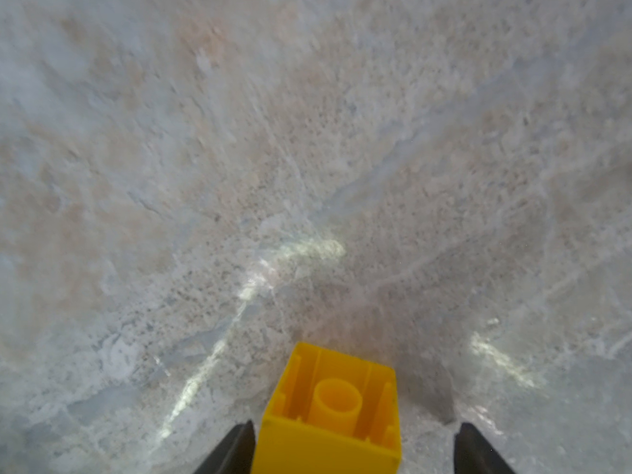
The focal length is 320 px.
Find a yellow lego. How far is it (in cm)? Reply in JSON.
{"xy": [327, 457], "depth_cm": 7.2}
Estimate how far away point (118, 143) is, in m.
0.090
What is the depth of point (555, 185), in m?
0.084
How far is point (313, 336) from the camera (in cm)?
10.0
